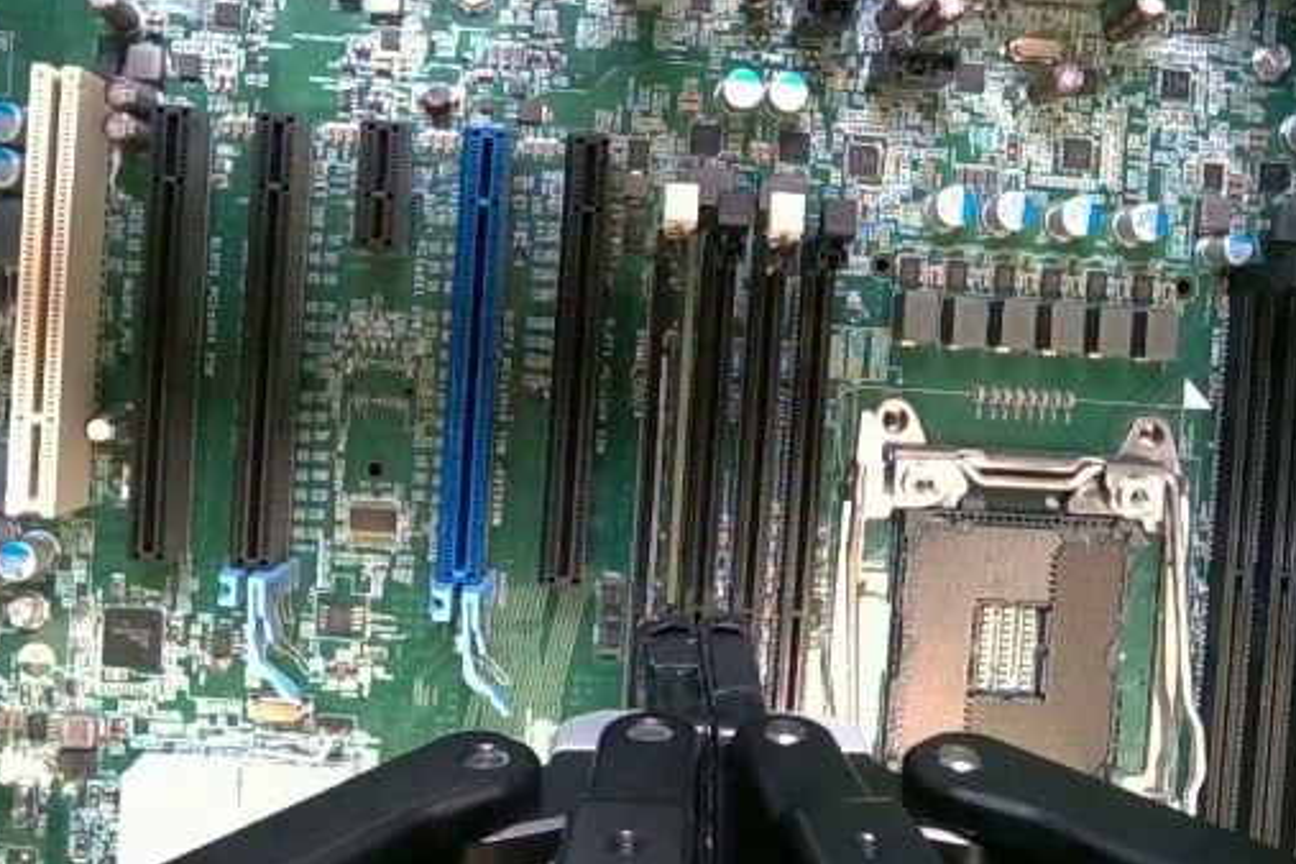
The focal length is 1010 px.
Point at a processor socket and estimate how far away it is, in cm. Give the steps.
Pixel: (1016, 627)
Endpoints: (837, 586), (1188, 614)
Span in pixels = √((1188 − 837)² + (614 − 586)²) = 352 px
Actual span ≈ 7.6 cm
Distance = focal length × actual span / span in pixels = 1010 × 7.6 / 352 = 21.8 cm
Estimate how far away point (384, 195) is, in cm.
19.7
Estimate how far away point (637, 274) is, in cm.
20.9
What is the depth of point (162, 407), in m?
0.196
